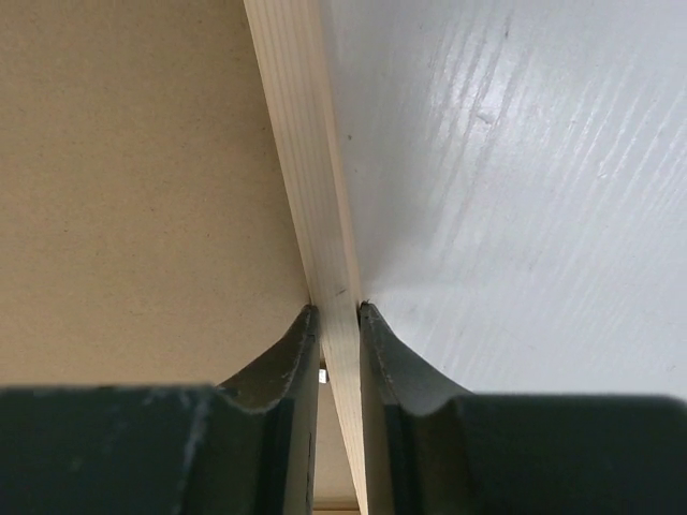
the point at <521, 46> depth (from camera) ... 11.0 cm
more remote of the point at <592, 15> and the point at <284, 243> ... The point at <284, 243>
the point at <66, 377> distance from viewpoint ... 17.7 cm
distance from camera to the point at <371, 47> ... 11.3 cm
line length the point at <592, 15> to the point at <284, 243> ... 11.0 cm
